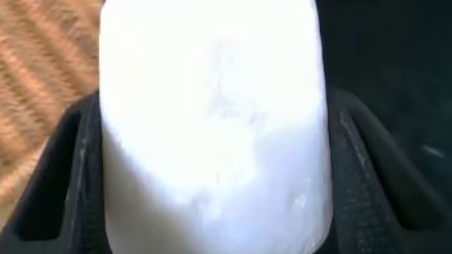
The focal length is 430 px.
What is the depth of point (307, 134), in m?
0.105
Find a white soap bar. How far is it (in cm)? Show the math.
Pixel: (220, 211)
Endpoints: (104, 125), (326, 116)
Apparent span = sqrt((326 - 104)^2 + (125 - 116)^2) = 222 px
Real span ≈ 5.6 cm
Depth = focal length * real span / apparent span = 430 * 5.6 / 222 = 10.8 cm
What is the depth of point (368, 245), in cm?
8.5
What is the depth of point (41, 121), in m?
0.249
